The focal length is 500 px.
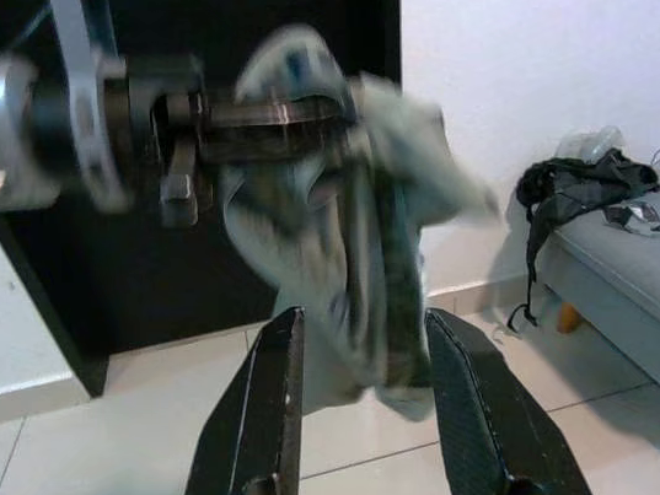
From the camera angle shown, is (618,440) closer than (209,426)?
No

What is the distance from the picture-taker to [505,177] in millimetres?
1070

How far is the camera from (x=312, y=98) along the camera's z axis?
0.695 feet

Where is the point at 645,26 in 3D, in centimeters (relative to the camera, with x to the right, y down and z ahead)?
(60.1, -42.1, 96.3)

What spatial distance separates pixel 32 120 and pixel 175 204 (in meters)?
0.065

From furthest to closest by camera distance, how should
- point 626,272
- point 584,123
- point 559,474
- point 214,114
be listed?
1. point 584,123
2. point 626,272
3. point 214,114
4. point 559,474

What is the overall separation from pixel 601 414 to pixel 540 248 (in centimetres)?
34.4

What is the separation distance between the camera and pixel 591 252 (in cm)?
90.9

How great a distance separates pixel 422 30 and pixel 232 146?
791 mm

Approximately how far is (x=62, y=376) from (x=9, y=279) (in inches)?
10.14

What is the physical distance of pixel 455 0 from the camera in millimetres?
876

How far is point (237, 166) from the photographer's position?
0.213 m

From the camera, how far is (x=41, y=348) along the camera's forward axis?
102.8cm

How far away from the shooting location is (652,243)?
867 millimetres

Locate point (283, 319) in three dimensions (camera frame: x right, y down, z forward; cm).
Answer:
(-1.0, 1.5, 10.2)

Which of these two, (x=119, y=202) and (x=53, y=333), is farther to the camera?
(x=53, y=333)

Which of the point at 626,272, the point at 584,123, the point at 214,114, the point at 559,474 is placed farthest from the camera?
the point at 584,123

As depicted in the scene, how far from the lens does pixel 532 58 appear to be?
95.3 cm

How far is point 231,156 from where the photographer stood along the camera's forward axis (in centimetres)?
20.9

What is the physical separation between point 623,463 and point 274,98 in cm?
98.2

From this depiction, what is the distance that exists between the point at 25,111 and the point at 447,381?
0.599 feet

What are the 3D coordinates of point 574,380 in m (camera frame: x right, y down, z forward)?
(0.511, 0.278, 1.042)

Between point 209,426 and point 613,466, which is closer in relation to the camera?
point 209,426
